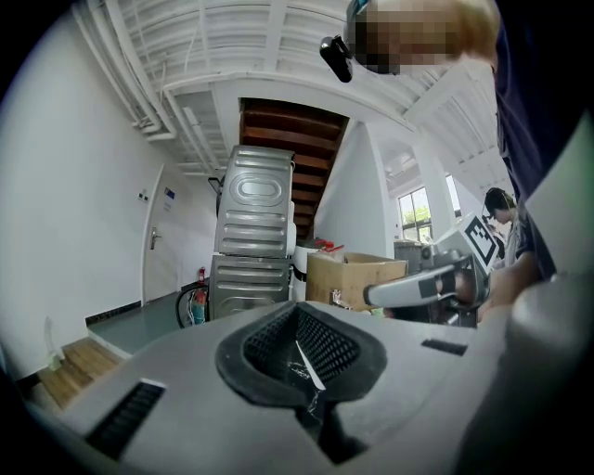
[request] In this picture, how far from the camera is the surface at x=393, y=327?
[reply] about 0.05 m
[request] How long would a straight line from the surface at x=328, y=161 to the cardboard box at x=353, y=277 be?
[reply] about 1.74 m
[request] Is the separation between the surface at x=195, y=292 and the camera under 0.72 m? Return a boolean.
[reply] false
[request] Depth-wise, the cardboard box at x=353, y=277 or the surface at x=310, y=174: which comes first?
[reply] the cardboard box at x=353, y=277
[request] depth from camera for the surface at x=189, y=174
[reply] about 2.23 m
